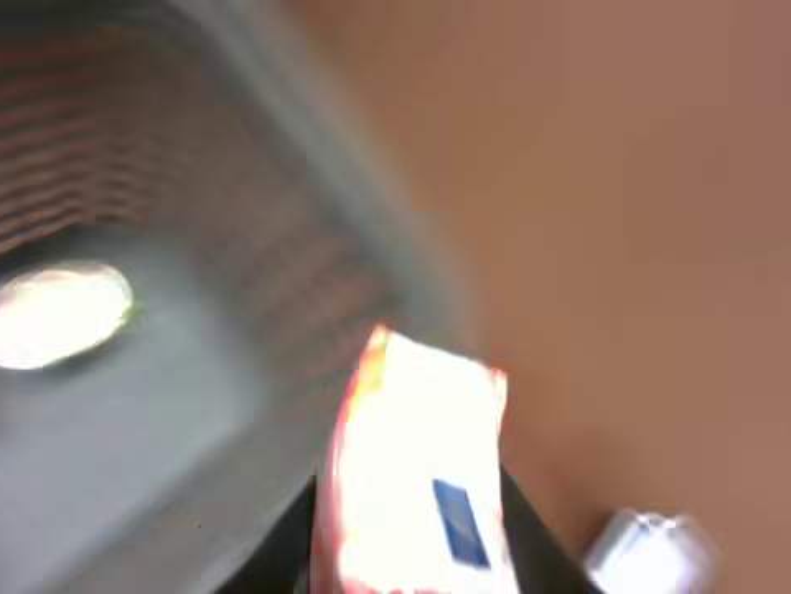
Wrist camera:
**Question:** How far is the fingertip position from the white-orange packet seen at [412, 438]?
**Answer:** 3 centimeters.

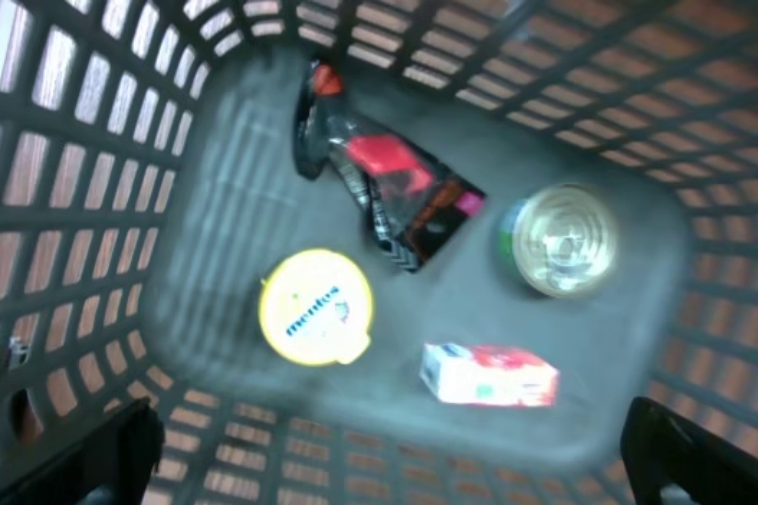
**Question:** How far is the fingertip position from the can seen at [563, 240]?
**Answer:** 24 centimeters.

